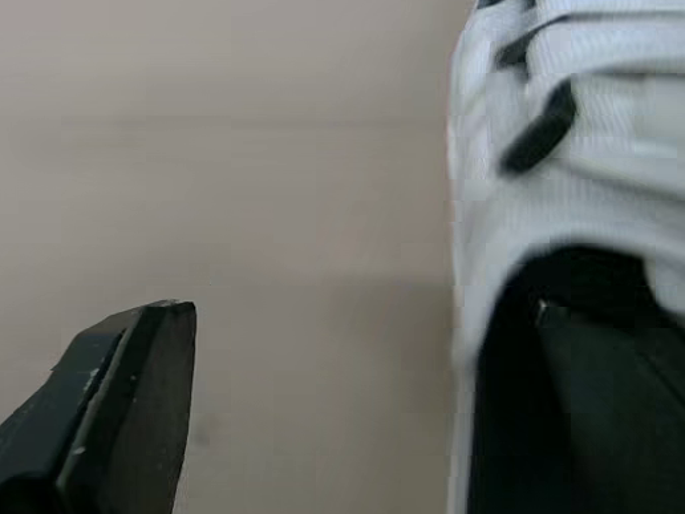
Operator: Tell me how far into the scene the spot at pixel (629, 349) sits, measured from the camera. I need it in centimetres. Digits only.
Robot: 7.1
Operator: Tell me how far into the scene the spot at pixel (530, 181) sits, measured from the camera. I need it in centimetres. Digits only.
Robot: 8.7
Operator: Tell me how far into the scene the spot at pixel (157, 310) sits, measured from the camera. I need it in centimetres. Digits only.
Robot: 7.9
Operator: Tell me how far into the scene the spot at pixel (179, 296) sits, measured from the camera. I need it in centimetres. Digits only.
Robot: 11.6
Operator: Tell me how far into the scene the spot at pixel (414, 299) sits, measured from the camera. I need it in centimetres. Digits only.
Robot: 11.5
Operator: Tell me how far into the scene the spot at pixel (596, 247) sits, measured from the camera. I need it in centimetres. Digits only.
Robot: 8.1
